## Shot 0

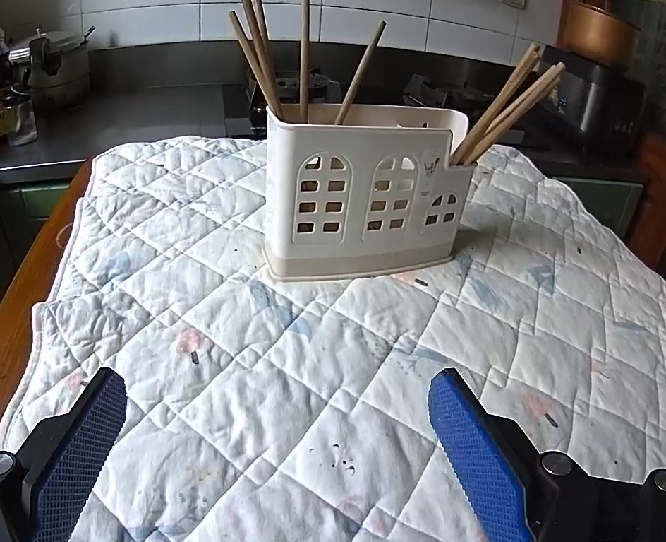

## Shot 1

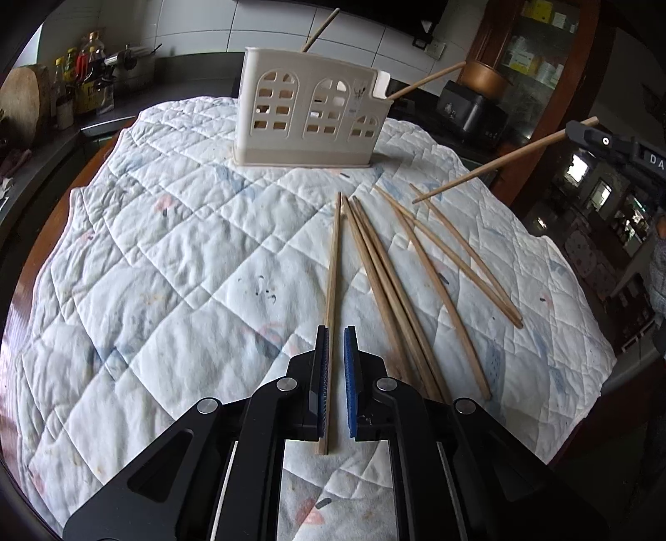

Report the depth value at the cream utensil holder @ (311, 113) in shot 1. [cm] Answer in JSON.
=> {"value_cm": 25.3}
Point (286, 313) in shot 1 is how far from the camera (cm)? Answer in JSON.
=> {"value_cm": 17.0}
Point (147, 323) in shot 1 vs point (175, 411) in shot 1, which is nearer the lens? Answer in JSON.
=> {"value": "point (175, 411) in shot 1"}
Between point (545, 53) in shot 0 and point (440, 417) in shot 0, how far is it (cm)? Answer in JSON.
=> {"value_cm": 126.6}
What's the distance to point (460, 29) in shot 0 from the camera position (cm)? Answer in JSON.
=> {"value_cm": 116.4}
